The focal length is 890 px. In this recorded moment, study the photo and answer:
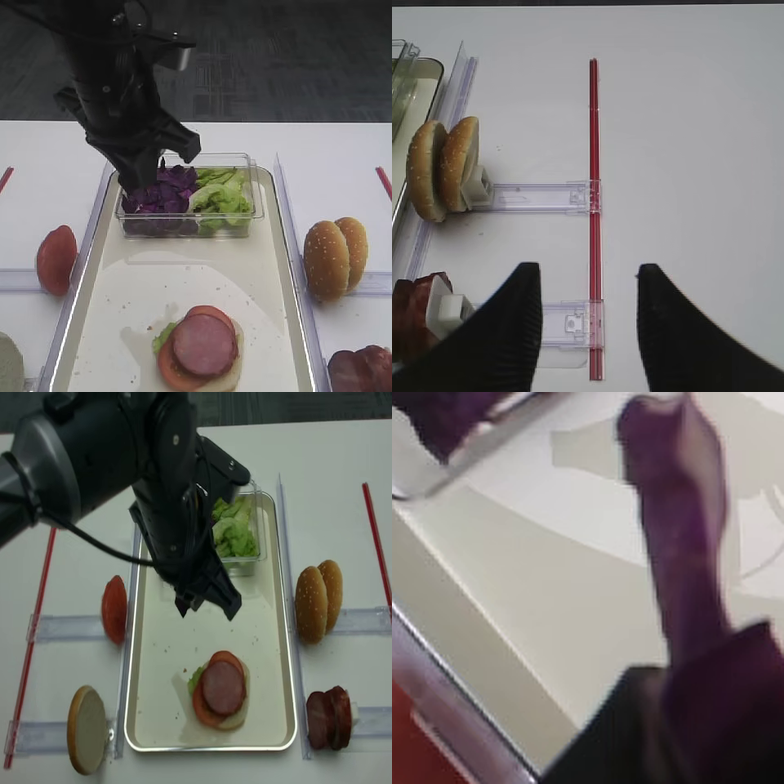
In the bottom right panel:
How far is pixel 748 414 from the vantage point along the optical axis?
0.833ft

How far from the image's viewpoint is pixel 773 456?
0.257 m

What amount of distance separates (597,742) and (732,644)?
0.020m

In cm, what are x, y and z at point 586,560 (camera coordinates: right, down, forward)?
(-0.1, -0.8, 27.2)

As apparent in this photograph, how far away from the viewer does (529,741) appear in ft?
0.893

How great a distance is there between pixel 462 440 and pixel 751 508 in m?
0.085

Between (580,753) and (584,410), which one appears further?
(584,410)

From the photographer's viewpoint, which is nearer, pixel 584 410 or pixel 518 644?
pixel 584 410

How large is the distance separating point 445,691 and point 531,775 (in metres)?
0.037

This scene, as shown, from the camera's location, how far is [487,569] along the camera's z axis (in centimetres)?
27.7

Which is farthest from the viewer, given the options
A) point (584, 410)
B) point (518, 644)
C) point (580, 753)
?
point (518, 644)

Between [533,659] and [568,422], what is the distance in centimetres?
7.4

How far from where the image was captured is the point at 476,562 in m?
0.276

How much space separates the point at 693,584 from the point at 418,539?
7.10 inches

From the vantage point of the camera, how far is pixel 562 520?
270mm

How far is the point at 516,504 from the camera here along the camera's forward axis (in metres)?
0.270

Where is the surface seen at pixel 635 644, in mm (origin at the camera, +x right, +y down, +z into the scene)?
(15, 17, 278)

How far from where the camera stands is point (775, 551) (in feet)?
0.868

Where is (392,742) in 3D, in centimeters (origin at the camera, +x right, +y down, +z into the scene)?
(-5.2, 4.1, 25.7)

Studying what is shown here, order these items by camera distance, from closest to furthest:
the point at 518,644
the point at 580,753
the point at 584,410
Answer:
the point at 580,753, the point at 584,410, the point at 518,644

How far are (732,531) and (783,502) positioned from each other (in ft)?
0.058

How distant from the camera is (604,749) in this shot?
0.094 metres
